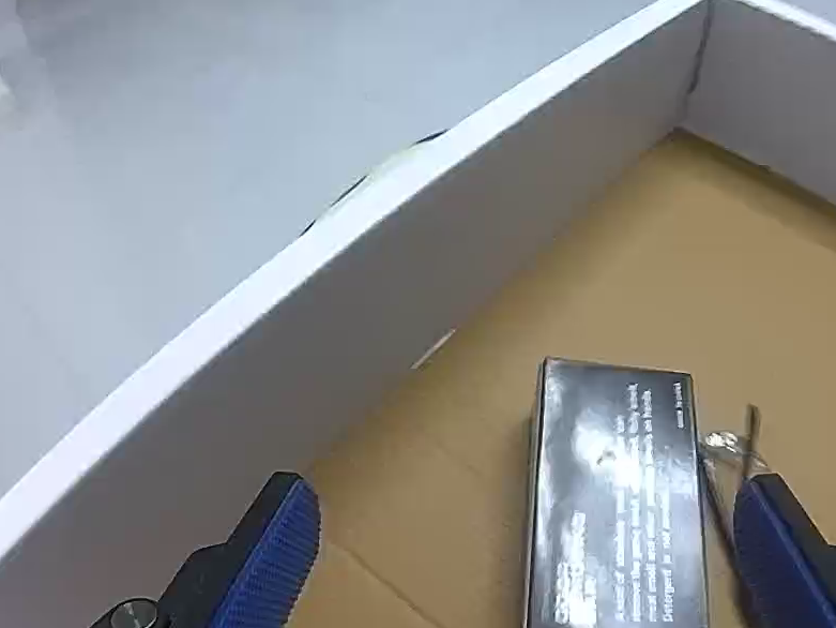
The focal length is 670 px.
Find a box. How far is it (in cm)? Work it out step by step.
Location: (617, 488)
Edge pixels: (529, 503), (701, 498)
Size in the image = √((701 - 529)² + (503 - 498)²) = 172 px
Physical size ≈ 5.7 cm
Distance from the camera = focal length × physical size / size in the image = 670 × 5.7 / 172 = 22.2 cm
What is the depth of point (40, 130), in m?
1.261
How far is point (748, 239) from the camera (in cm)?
33.2
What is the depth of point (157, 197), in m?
1.121
